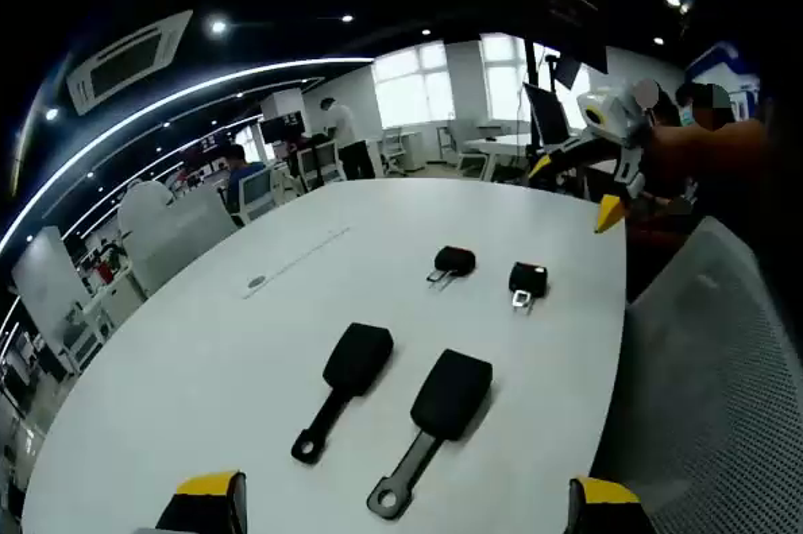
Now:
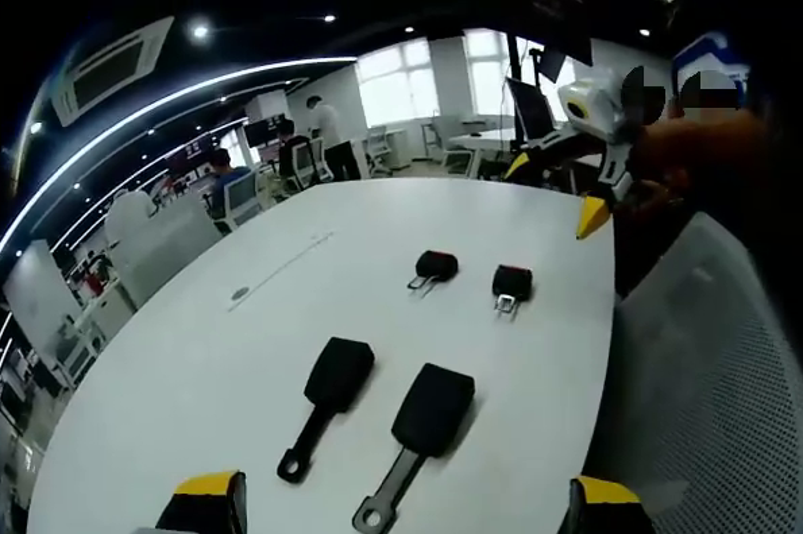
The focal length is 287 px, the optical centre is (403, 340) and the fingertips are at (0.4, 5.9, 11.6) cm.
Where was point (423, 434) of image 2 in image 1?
[440, 418]
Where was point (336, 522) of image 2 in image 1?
[350, 503]
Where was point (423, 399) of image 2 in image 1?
[441, 384]
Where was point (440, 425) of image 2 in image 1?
[458, 409]
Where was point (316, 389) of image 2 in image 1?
[334, 372]
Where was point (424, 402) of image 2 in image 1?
[443, 387]
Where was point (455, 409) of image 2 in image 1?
[473, 394]
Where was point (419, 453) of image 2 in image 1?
[436, 436]
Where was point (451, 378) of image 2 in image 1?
[470, 364]
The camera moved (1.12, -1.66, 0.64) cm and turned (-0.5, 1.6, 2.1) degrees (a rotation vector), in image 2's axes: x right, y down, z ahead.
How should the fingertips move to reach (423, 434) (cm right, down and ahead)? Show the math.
In image 1: (440, 418)
Lens distortion: too large to triangulate
Depth by eye ≈ 21.7 cm
Right of the camera ≈ 1.6 cm
Down from the camera ≈ 7.4 cm
Offset = (right, down, depth) - fingertips = (1.6, 7.4, 21.7) - (0.4, 5.9, 11.6) = (1.2, 1.5, 10.1) cm
Would closing now pinch that exact spot? no
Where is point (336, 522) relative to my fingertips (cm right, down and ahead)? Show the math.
In image 1: (350, 503)
Lens distortion: too large to triangulate
Depth by eye ≈ 19.7 cm
Right of the camera ≈ -5.5 cm
Down from the camera ≈ 15.0 cm
Offset = (right, down, depth) - fingertips = (-5.5, 15.0, 19.7) - (0.4, 5.9, 11.6) = (-5.9, 9.1, 8.1) cm
Would closing now pinch that exact spot? no
